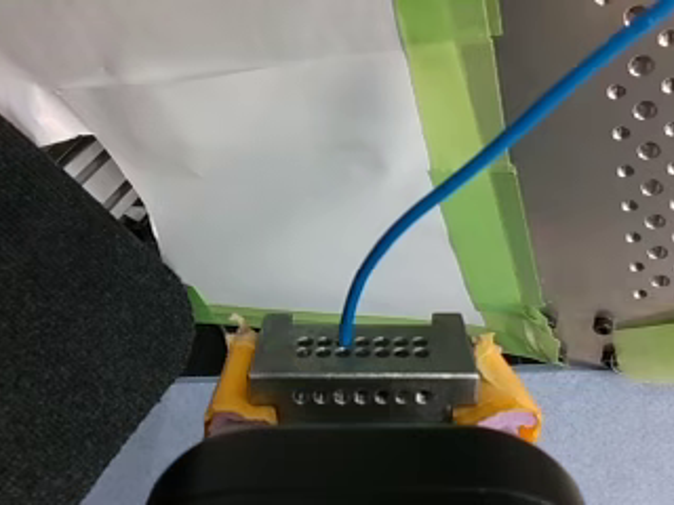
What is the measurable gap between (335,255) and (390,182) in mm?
83

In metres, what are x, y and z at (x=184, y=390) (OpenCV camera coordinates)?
(-0.120, 0.109, 0.500)

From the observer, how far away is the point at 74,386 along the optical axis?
0.449 metres

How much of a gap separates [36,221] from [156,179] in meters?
0.086

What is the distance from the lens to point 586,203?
0.299m

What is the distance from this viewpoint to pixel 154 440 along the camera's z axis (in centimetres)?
54.4

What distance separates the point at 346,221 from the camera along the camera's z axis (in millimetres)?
377

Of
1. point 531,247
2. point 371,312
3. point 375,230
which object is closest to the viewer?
point 531,247

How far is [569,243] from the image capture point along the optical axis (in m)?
0.320

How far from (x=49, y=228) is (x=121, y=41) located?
15.5cm

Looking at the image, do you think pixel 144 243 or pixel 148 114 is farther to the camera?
pixel 144 243

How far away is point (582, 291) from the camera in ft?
1.122

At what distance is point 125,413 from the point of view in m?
0.472

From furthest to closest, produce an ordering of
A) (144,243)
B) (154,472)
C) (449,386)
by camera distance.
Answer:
(154,472) → (144,243) → (449,386)

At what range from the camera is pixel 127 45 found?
1.218ft

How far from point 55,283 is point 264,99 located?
0.711ft

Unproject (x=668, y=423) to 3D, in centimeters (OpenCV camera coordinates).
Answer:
(20.6, 10.7, 38.9)

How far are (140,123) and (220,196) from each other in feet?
0.226

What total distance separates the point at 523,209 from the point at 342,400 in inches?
8.69

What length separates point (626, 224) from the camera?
0.299 metres

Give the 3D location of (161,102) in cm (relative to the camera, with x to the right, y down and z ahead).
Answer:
(-10.7, -9.2, 39.2)

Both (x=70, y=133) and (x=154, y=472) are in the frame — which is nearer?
(x=70, y=133)
